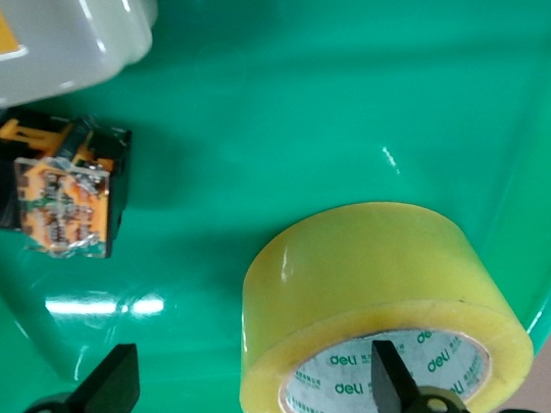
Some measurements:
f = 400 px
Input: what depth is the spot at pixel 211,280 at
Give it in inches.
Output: Around 7.0 inches.
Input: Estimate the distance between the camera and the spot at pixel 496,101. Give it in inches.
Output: Around 5.2 inches.
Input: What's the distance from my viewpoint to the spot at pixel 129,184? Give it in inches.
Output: Around 5.5 inches.
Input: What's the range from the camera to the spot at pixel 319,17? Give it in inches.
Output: Around 4.4 inches.
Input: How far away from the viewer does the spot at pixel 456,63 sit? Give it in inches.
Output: Around 4.8 inches.
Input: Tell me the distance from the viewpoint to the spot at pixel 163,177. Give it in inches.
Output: Around 5.6 inches.
